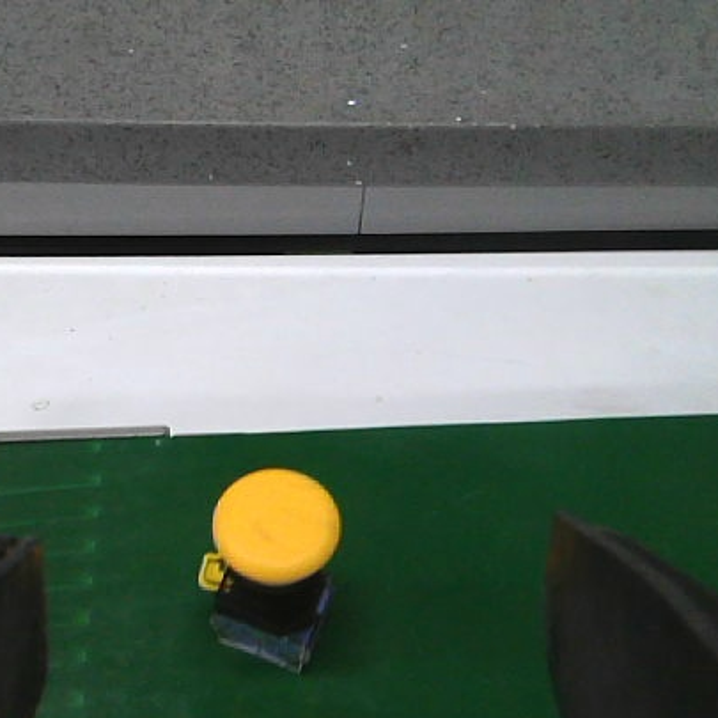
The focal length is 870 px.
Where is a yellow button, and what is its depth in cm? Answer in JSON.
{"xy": [277, 522], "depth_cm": 25.9}
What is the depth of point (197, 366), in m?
0.479
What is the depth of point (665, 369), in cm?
48.4
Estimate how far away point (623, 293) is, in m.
0.521
